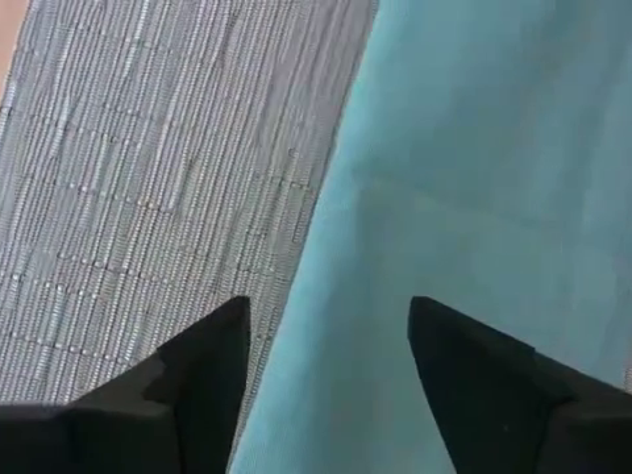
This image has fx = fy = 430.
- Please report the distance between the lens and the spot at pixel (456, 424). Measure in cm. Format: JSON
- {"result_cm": 8.5}
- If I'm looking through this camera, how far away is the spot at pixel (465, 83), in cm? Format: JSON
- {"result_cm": 15.9}
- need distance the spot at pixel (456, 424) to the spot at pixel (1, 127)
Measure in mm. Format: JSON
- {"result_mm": 166}
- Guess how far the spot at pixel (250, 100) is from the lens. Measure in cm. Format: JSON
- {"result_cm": 15.1}
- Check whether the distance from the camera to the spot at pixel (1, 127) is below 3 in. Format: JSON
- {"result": false}
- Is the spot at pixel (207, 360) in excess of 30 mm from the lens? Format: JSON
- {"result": true}
